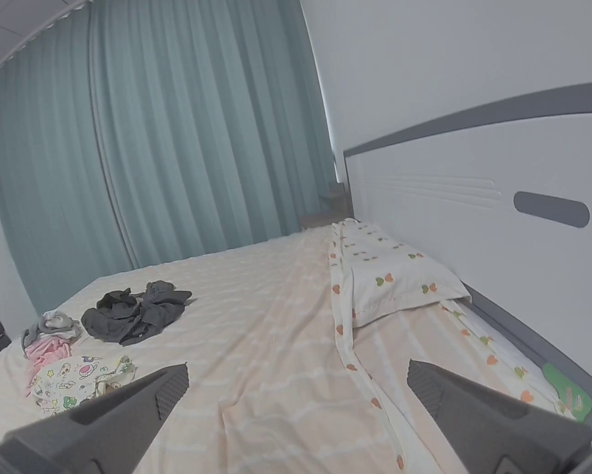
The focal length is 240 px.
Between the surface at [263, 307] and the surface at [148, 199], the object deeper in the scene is the surface at [148, 199].
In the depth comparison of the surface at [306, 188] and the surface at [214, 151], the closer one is the surface at [214, 151].
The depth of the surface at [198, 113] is 1.51 m.
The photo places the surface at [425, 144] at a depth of 0.62 m.
